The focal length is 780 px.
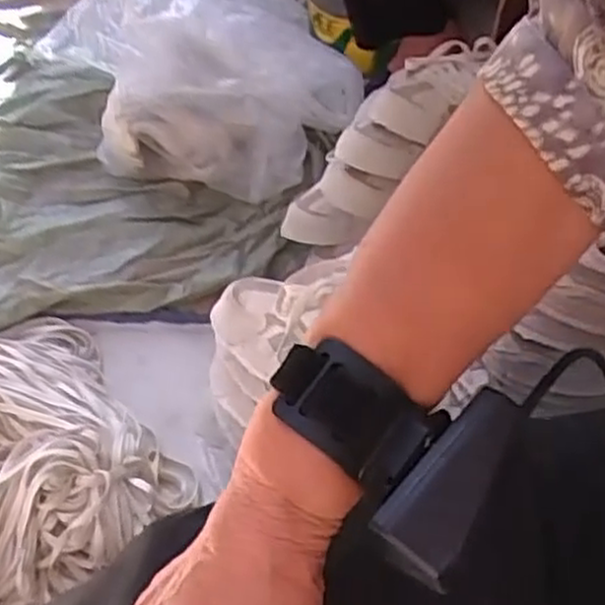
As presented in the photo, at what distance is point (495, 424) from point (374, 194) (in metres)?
0.590

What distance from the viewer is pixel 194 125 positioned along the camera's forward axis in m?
1.073

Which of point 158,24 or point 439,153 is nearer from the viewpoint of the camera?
point 439,153

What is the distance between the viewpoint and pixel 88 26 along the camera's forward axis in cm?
115.6

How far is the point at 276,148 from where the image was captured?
1.119 meters

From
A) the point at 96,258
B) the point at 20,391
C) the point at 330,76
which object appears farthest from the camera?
the point at 330,76

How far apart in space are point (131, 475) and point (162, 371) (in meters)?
0.153

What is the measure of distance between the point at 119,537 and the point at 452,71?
0.617 meters

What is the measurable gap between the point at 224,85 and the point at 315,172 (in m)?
0.176

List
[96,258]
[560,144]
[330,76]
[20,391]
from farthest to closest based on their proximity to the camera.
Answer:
[330,76] > [96,258] > [20,391] > [560,144]

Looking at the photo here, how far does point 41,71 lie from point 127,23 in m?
0.234

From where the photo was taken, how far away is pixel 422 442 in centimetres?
28.3

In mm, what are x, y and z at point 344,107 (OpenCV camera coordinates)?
(62, -291, 1175)

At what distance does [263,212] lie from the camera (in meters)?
1.106

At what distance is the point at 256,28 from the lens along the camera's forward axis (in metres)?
1.129

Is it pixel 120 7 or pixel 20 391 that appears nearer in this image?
pixel 20 391

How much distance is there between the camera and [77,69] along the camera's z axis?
1.176 metres

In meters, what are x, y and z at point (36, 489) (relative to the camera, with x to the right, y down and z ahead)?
(-0.250, 0.176, 0.727)

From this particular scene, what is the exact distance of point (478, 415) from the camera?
0.936 ft

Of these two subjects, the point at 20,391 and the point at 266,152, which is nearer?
the point at 20,391

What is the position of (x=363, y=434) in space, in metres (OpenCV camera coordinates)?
(0.022, 0.048, 0.282)

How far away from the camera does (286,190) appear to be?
1.098 metres

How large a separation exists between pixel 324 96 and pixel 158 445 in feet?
1.923
